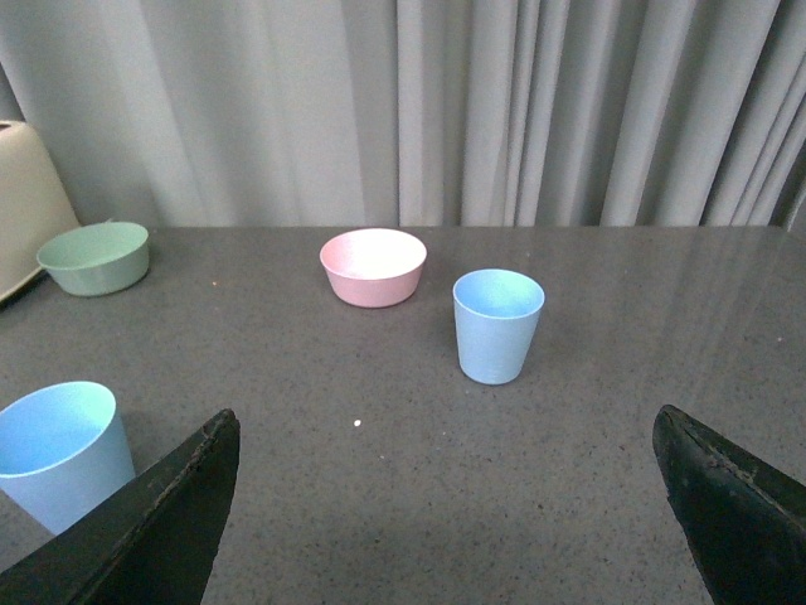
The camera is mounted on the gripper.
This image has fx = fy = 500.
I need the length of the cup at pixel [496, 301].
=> It comes to about 10.6 cm.
